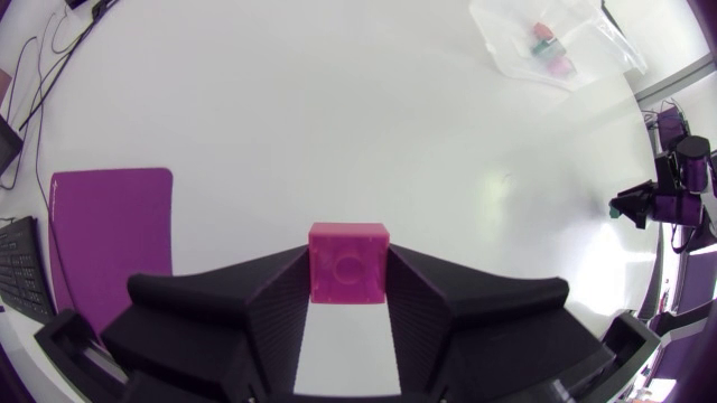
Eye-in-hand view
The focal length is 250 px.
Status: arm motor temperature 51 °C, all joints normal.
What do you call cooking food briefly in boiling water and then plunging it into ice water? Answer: Blanching
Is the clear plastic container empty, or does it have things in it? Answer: It has a few small coloured pieces in it.
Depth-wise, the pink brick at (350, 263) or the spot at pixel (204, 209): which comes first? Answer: In this photo, of the pink brick at (350, 263) and the spot at pixel (204, 209), the one closer to the camera is the pink brick at (350, 263).
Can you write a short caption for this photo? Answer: A robot gripper holding a pink block over a white table.
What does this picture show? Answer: A black gripper holds a pink block above a white table, with a purple mat on the left, a clear container of small pieces at the top right and another robot arm at the right edge.
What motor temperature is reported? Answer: 51 °C
